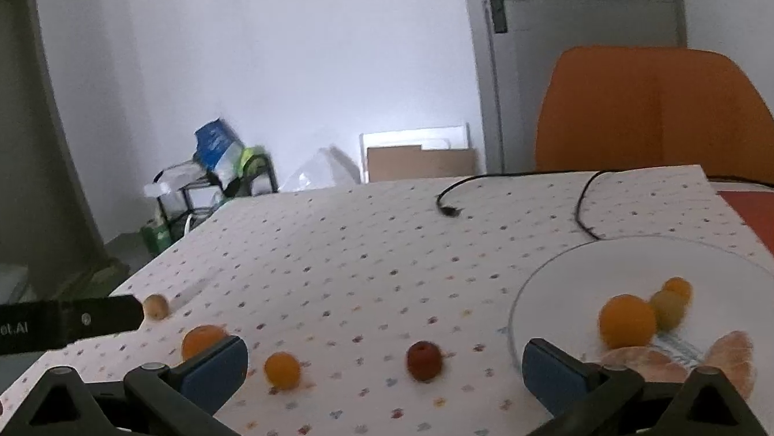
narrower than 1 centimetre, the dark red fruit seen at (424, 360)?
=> no
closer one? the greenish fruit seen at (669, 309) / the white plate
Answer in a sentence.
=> In the comparison between the greenish fruit seen at (669, 309) and the white plate, the closer to the camera is the greenish fruit.
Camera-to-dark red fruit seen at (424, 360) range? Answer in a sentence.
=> Looking through the camera, the dark red fruit seen at (424, 360) is about 25.6 centimetres away.
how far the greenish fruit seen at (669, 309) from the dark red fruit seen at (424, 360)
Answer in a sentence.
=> The distance from the greenish fruit seen at (669, 309) to the dark red fruit seen at (424, 360) is 16.5 centimetres.
